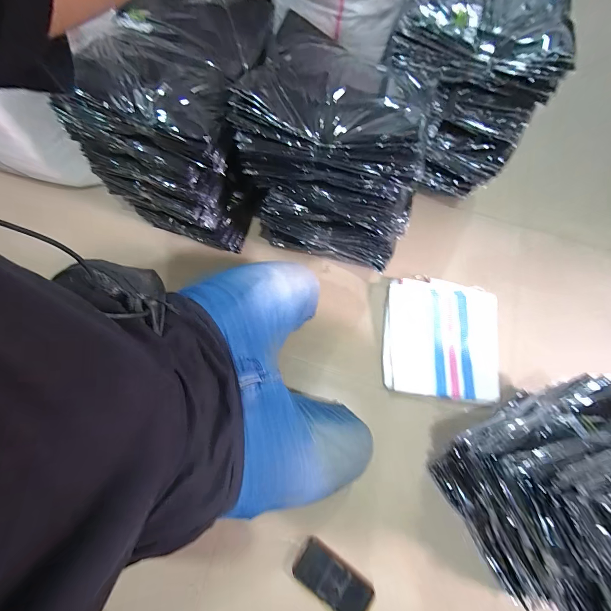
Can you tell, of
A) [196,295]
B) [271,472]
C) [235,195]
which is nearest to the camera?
[271,472]

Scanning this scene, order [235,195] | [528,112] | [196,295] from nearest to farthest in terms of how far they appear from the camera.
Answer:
[196,295] < [528,112] < [235,195]

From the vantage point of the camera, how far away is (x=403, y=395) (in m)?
0.748

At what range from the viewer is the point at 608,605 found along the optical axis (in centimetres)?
40.5

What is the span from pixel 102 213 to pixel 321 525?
97.7 centimetres

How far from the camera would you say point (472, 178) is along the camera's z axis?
0.749m

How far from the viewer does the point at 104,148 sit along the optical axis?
0.576 m

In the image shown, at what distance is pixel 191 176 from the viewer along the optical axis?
1.921 feet

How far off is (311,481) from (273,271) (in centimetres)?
38.5

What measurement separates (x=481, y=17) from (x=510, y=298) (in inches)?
26.76

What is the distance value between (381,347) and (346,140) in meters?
0.514

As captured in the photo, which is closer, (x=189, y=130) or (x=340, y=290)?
(x=189, y=130)

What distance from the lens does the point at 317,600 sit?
24.42 inches

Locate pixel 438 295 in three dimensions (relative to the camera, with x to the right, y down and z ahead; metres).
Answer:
(0.361, -0.026, 0.796)

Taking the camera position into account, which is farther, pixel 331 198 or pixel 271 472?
pixel 331 198

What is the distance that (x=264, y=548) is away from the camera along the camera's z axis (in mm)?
637

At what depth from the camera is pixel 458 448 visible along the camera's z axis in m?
0.607

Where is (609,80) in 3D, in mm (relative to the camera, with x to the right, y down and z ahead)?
(1549, -1146, 1495)

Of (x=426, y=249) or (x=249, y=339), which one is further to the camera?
(x=426, y=249)

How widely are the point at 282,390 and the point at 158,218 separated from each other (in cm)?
62.1

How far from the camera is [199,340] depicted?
43.7cm

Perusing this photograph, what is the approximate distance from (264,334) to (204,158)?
0.353m

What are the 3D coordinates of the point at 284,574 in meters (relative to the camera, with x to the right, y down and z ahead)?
(-0.046, 0.573, 0.629)
